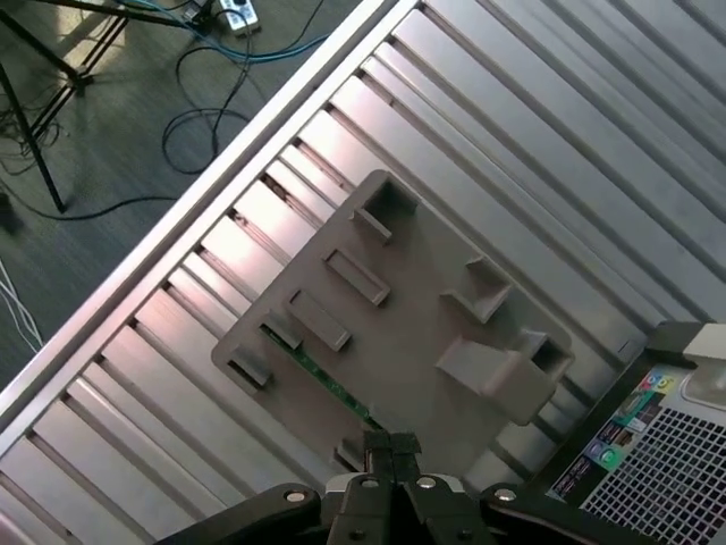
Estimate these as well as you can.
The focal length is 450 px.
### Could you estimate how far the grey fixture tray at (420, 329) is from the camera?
36.1 cm.

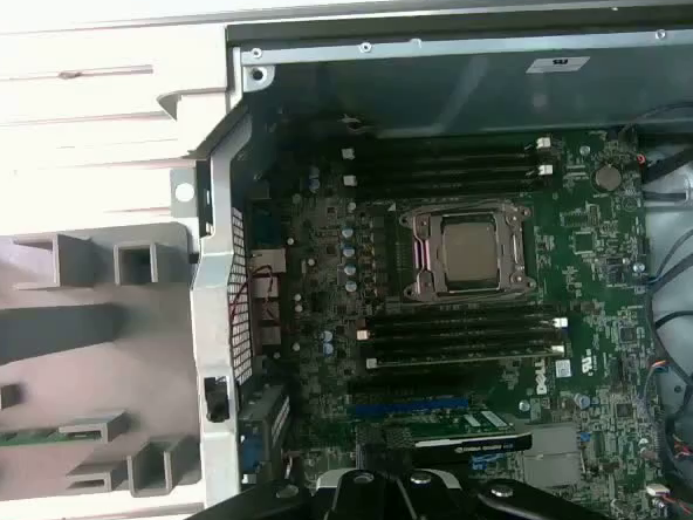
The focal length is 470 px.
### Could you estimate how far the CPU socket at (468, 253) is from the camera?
35.1 cm.

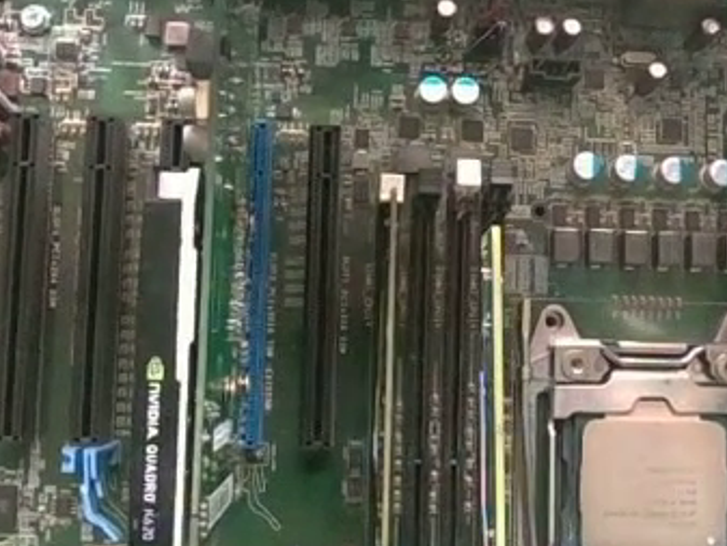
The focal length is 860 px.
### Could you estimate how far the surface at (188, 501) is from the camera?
17.5 cm.

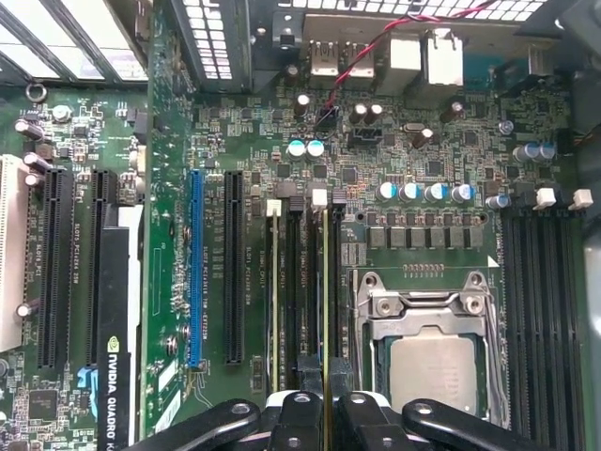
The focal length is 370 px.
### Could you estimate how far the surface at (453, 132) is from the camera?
19.8 cm.

